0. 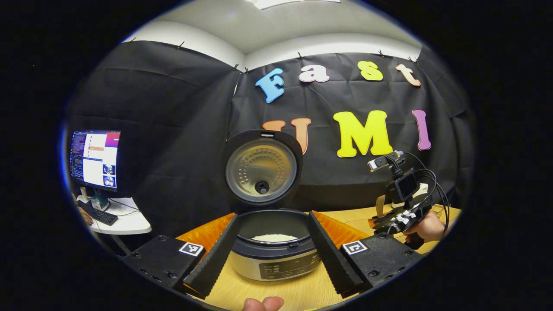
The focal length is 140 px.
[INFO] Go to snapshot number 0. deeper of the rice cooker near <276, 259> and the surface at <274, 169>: the surface at <274, 169>
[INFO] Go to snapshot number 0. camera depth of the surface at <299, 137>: 31.0 inches
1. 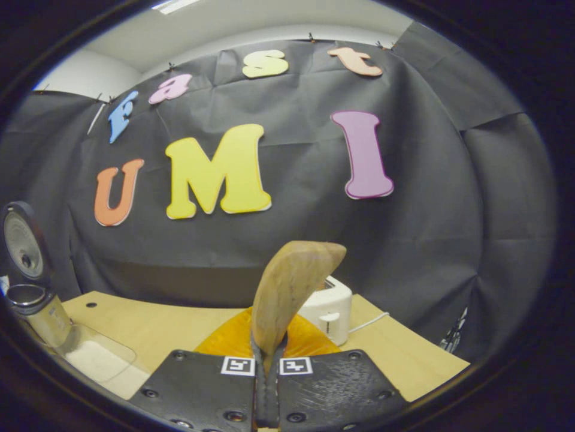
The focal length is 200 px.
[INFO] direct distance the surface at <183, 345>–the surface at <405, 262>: 26.7 inches
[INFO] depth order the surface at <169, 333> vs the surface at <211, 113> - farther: the surface at <211, 113>
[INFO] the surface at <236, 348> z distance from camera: 3.0 inches
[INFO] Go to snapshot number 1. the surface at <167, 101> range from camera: 24.2 inches
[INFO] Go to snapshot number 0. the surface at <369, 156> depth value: 23.9 inches
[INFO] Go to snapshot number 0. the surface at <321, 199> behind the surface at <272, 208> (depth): 12.5 inches
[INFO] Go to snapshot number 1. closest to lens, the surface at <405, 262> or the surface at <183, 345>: the surface at <183, 345>
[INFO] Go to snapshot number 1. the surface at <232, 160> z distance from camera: 22.0 inches
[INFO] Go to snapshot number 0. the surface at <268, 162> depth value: 13.9 inches
